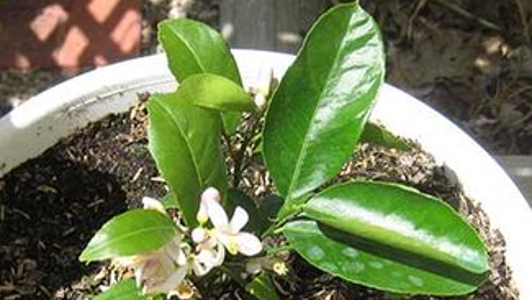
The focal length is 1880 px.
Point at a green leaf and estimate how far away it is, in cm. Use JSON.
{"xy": [323, 102], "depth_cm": 80.2}
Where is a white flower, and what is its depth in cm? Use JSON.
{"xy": [223, 230], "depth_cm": 78.4}
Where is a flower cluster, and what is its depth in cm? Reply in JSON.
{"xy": [207, 259], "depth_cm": 79.2}
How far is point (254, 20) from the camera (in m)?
1.130
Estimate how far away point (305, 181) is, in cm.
81.1
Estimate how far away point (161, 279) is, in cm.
79.5
